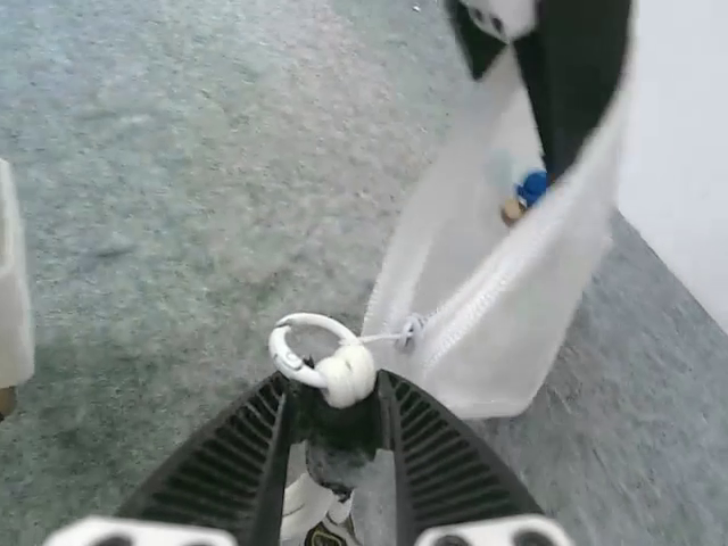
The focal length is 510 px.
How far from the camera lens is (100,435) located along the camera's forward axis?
0.22 metres

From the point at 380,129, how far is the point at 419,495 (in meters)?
0.34

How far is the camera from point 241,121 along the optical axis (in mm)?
343

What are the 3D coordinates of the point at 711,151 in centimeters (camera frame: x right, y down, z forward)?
(27.8, -10.0, 42.3)

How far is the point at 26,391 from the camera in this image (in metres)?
0.22

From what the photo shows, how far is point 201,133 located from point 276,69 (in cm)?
9.4

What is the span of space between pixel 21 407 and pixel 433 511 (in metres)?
0.20

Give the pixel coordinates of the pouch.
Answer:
(501, 296)

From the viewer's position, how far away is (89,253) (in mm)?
259

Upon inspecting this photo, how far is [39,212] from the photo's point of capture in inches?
10.27

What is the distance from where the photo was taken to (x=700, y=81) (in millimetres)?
419

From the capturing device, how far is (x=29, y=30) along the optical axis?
0.31 meters

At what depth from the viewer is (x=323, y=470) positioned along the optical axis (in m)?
0.13

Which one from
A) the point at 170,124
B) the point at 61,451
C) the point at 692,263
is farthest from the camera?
the point at 692,263

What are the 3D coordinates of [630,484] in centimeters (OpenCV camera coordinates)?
(14.6, 12.0, 29.3)

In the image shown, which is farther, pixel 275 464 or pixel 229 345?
pixel 229 345

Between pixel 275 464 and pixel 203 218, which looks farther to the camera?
pixel 203 218

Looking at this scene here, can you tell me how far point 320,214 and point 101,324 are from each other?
0.14 metres
